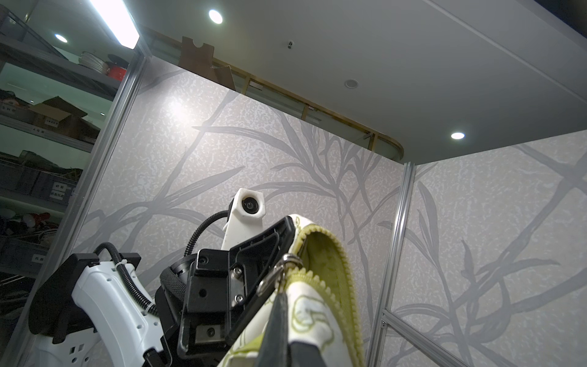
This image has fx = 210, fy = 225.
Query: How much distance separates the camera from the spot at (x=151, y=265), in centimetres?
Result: 61.8 cm
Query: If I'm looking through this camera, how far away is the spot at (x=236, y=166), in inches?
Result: 27.5 in
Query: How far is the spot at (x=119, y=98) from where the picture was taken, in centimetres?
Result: 60.7 cm
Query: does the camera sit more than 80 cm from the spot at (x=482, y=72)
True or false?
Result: true
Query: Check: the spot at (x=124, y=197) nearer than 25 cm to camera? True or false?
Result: false
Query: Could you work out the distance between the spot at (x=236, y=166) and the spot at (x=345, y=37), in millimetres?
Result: 1659 mm
